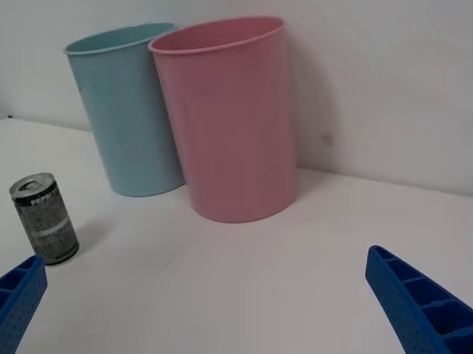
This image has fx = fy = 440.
will need to grip the can, how wide is it
In centimeters, please. No need to be exact. Answer in JSON.
=> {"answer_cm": 5}
depth check: the light blue bin near column 127, row 109 vs the pink bin near column 233, row 118, which is farther
Answer in JSON.
=> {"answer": "light blue bin"}
How far is the can near column 44, row 218 to the light blue bin near column 127, row 109 (centimeters)? No need to be exact. Answer in JSON.
=> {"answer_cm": 17}
